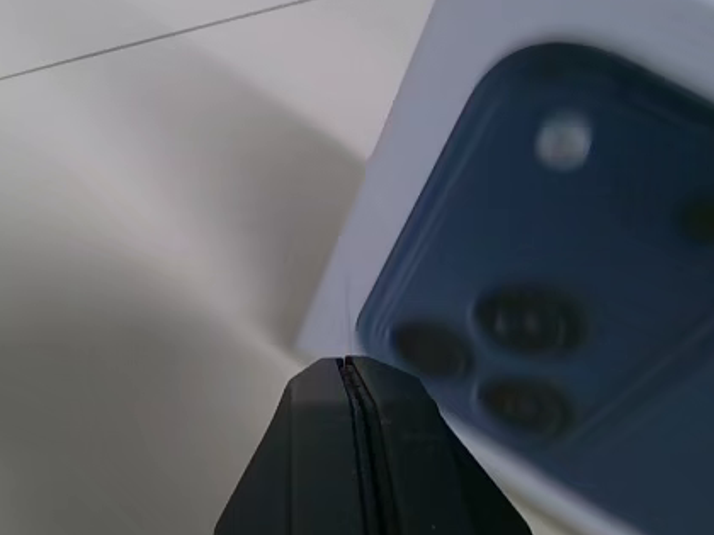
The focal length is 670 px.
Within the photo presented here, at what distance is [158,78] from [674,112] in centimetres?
13.3

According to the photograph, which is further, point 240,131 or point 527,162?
point 240,131

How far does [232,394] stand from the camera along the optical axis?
0.13 meters

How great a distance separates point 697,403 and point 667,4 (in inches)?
2.31

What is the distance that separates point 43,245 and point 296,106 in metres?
0.09

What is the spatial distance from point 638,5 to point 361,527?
6.9 centimetres

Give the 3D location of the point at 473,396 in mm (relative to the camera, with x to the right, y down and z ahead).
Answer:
(21, 23, 121)

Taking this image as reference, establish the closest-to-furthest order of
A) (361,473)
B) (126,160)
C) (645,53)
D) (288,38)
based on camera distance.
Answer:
(361,473) < (645,53) < (126,160) < (288,38)

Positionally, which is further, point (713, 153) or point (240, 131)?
point (240, 131)

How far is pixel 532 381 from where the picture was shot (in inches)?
4.52

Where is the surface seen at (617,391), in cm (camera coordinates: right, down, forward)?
(4.1, 2.0, 10.9)

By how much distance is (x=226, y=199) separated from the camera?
0.537ft

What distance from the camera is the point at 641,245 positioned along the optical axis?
3.83 inches

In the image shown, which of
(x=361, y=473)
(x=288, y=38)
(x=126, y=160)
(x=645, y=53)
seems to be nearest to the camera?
(x=361, y=473)

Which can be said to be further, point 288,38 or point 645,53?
point 288,38

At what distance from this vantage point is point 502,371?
116 mm

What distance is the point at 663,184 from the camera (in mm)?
93

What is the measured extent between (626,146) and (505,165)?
16mm

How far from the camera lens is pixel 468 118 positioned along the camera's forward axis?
0.10 meters

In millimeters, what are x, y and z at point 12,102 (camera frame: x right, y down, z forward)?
(-84, -41, 159)

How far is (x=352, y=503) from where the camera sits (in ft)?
0.21

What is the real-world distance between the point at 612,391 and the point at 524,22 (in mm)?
58

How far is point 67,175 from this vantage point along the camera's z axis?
15.2 cm
